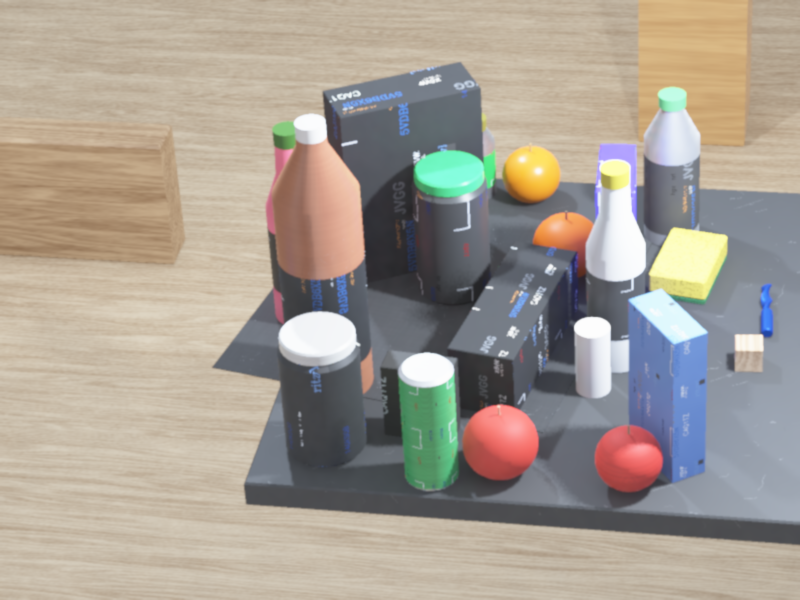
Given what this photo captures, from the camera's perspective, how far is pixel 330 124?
2737 mm

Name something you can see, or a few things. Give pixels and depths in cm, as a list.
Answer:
- jar (451,227): 270.3 cm
- box (515,326): 259.7 cm

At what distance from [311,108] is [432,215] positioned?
1.893 m

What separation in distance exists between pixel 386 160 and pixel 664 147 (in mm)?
305

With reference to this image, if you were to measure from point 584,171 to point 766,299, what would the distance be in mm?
1624

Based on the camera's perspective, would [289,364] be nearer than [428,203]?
Yes

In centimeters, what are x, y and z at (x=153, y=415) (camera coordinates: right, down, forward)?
(-37.0, 17.4, 382.3)

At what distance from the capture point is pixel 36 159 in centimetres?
409.2

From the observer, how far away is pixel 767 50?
465.3 centimetres

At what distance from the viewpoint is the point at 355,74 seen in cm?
466.1

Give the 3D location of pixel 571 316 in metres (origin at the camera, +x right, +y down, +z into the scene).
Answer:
(0.184, 0.018, 2.728)

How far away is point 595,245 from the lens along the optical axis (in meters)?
2.577

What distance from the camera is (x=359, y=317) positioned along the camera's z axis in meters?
2.590

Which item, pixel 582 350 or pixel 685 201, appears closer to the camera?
pixel 582 350

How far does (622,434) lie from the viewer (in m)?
2.462

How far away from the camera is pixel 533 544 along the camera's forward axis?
3526 mm

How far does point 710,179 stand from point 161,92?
103.6 centimetres
